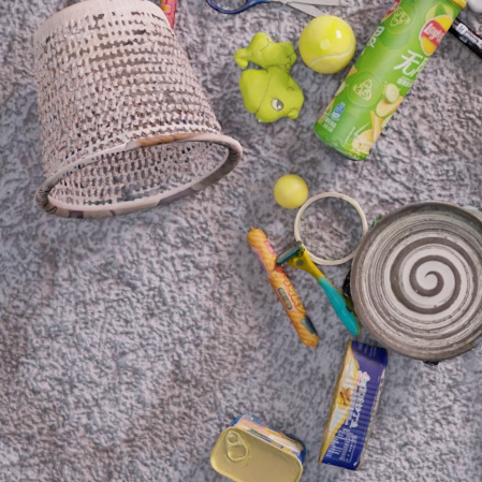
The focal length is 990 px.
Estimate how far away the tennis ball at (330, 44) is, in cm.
112.5
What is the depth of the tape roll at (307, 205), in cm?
115.7
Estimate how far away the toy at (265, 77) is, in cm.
114.8
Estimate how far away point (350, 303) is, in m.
1.117
